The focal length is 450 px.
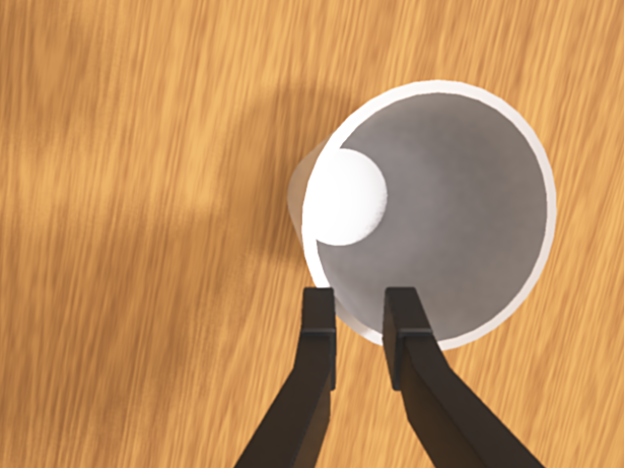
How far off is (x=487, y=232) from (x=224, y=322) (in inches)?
5.24

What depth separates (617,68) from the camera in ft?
0.819

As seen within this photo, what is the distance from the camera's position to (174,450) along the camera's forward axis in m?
0.231

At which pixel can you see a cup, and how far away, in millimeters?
(427, 209), 194 millimeters

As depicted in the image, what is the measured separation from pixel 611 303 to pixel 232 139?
0.242m

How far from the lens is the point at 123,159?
20.6 cm

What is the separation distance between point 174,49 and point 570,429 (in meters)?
0.312

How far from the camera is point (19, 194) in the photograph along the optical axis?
0.200m

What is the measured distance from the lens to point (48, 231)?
0.204 metres

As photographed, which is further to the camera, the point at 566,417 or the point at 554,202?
the point at 566,417

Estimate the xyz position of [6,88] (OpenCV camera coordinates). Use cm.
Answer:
(-12.9, -6.2, 19.3)

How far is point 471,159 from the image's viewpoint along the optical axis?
157 millimetres

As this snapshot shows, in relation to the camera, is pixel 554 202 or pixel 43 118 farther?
pixel 43 118

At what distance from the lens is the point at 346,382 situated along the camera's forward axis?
244 millimetres

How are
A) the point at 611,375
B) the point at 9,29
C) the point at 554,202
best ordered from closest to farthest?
the point at 554,202 < the point at 9,29 < the point at 611,375

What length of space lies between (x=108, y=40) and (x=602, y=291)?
0.297 metres

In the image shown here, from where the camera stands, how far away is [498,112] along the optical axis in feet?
0.412

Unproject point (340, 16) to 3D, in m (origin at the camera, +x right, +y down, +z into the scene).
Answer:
(0.014, -0.104, 0.216)
